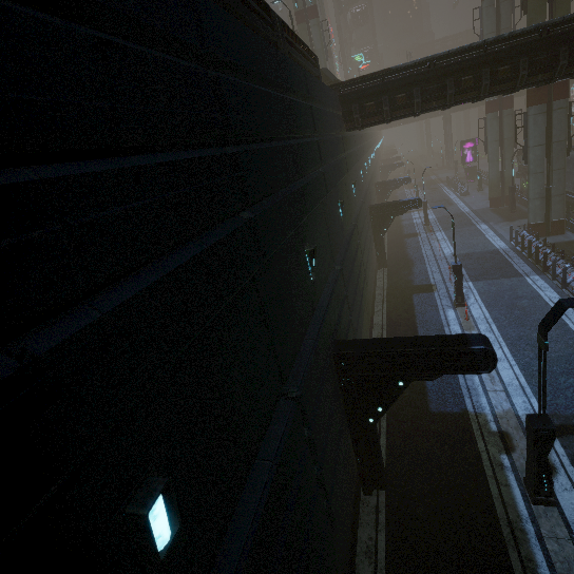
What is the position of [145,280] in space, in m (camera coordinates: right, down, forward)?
(-1.16, -0.07, 2.78)

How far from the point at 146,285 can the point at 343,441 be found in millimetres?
7556

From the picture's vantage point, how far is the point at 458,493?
9700 mm

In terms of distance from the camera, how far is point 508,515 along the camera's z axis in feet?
29.3

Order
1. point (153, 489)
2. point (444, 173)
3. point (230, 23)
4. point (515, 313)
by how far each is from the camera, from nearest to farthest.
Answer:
point (153, 489)
point (230, 23)
point (515, 313)
point (444, 173)

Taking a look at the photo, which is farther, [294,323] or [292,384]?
[294,323]

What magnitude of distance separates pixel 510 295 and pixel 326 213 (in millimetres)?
13405

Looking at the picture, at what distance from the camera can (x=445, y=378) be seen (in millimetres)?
13791

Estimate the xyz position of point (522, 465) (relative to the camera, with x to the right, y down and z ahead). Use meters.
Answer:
(6.77, 5.08, 9.92)

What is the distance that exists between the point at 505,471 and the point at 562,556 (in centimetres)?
217

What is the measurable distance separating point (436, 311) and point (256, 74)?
16.3 metres

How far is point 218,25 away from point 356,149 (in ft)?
59.4

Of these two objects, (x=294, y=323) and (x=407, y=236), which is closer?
(x=294, y=323)

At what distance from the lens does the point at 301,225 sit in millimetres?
7892

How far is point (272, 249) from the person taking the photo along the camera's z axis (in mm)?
5425

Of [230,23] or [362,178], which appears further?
[362,178]

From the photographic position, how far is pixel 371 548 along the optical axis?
355 inches

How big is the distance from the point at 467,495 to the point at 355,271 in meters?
8.02

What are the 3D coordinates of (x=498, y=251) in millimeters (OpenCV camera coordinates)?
(15139, -2590, 23785)

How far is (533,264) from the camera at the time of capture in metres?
20.9

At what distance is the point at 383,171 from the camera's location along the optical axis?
5020 cm

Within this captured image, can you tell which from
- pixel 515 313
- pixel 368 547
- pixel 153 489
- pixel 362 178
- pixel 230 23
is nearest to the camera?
pixel 153 489

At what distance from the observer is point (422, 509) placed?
9.55 m
